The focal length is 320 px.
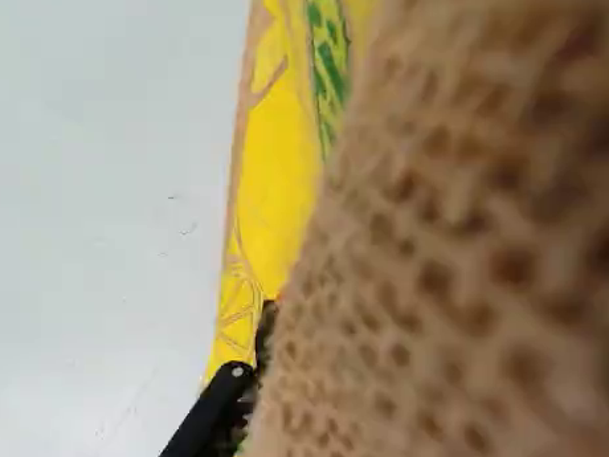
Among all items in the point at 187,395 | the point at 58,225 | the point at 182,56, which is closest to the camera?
the point at 182,56

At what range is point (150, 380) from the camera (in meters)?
0.409

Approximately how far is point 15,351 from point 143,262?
0.244 metres

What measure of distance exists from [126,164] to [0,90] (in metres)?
0.136

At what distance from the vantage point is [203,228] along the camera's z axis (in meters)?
0.339

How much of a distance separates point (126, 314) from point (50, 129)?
0.215 meters

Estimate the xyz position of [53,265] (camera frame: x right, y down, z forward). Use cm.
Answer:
(-29.1, 4.3, 36.5)

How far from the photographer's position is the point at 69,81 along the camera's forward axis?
0.990ft

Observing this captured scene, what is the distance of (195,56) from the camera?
289 millimetres

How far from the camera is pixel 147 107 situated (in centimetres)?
30.5

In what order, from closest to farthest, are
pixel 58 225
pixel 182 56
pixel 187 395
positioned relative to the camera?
pixel 182 56, pixel 58 225, pixel 187 395

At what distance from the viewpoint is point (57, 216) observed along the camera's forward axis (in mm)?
345

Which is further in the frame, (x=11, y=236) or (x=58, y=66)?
(x=11, y=236)

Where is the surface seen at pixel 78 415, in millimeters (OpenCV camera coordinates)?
(-322, 267, 438)

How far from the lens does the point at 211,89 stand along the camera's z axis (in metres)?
0.296

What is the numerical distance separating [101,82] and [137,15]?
69 millimetres

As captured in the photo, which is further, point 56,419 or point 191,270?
point 56,419

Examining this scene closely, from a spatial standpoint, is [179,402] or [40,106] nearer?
[40,106]

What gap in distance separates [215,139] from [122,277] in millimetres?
197

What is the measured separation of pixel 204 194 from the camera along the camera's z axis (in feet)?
1.075

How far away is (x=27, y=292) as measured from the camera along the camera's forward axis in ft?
1.243

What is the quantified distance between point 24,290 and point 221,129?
1.048ft

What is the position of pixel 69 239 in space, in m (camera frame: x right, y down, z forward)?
(-0.263, 0.012, 0.353)
